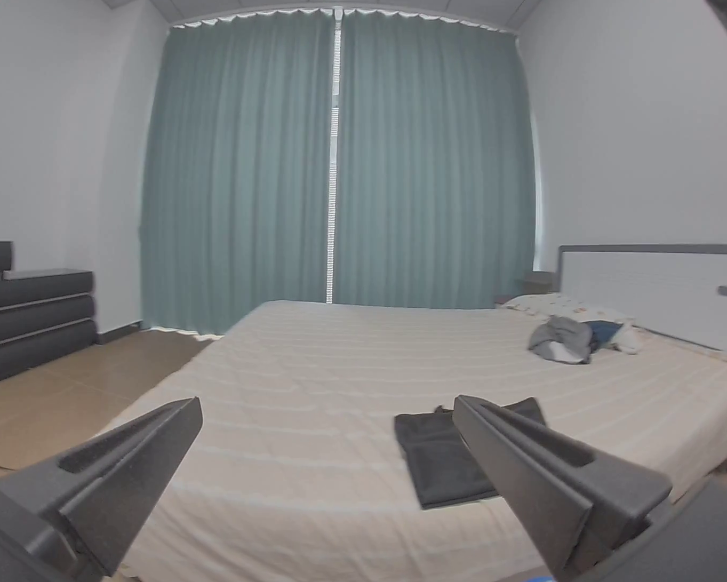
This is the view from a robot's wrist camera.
[request] In three-dimensional space, how far apart are pixel (x=553, y=252) and pixel (x=439, y=316)? Report lengths in metres.
[reply] The distance of pixel (x=553, y=252) from pixel (x=439, y=316) is about 1.18m.
[request] For this image, determine the depth of pixel (x=341, y=286). Report lengths in metres.
[reply] From the lens, pixel (x=341, y=286) is about 2.04m away.
[request] Give me the range from the camera to pixel (x=348, y=303). Report lengths in metres.
[reply] The z-distance from the camera to pixel (x=348, y=303) is 2.05m.
[request] Quick one: depth of pixel (x=240, y=156)? Report lengths in metres.
[reply] Relative to the camera, pixel (x=240, y=156) sits at a depth of 1.83m.
[request] For this image, is the camera closer to pixel (x=553, y=252) or not, when compared with pixel (x=404, y=326)?
[reply] no
[request] Distance from pixel (x=389, y=477) to pixel (x=404, y=326)? Report lengths in metres.
[reply] The vector from pixel (x=404, y=326) to pixel (x=389, y=477) has a length of 0.95m.
